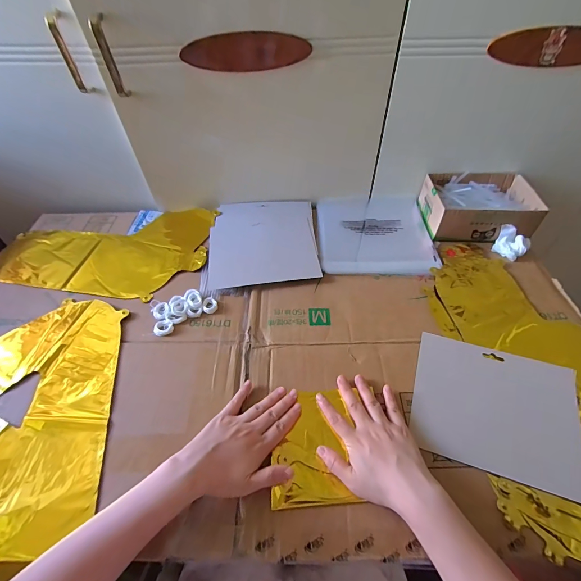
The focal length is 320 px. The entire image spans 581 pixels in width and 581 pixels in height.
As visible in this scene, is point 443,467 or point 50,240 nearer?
point 443,467

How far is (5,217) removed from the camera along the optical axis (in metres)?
0.971

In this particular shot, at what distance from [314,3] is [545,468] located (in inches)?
55.71

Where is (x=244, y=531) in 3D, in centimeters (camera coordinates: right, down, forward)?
(-5.0, 25.9, 34.3)

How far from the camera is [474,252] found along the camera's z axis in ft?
1.921

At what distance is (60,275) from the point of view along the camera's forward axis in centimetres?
57.7

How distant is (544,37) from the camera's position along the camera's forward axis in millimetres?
473

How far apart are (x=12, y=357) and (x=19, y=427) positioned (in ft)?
0.399

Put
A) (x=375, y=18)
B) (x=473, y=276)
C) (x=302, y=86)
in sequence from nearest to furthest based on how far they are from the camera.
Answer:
(x=473, y=276) → (x=302, y=86) → (x=375, y=18)

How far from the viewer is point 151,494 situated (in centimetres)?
31.1

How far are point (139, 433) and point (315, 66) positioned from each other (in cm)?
69.0

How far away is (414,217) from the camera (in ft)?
2.285

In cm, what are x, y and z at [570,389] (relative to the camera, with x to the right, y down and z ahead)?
(36.2, 12.8, 41.1)

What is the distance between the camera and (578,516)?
1.112 ft

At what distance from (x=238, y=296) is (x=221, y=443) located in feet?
0.786

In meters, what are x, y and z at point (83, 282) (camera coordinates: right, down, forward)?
(-0.361, -0.013, 0.562)

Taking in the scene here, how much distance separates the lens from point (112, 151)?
1.172 m

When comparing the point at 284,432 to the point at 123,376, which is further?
the point at 123,376

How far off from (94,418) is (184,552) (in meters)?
0.194

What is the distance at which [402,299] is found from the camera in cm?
52.6

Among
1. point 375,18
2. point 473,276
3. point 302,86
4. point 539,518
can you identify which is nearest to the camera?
point 539,518

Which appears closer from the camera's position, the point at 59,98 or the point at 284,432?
the point at 284,432

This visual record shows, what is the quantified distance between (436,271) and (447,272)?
0.019 meters
